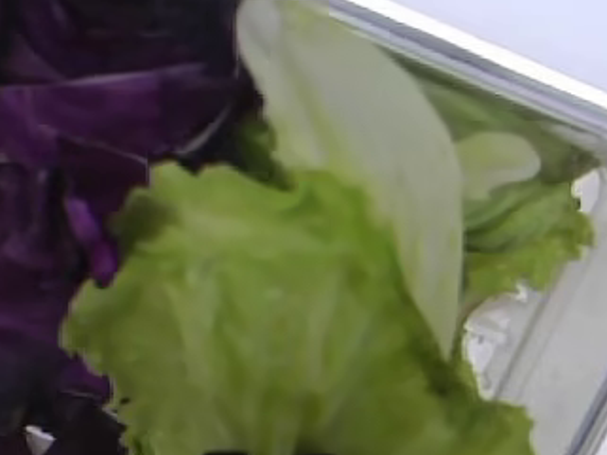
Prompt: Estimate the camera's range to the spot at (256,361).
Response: approximately 0.118m

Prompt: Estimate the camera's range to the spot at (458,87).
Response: approximately 0.182m

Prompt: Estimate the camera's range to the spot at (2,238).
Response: approximately 0.194m

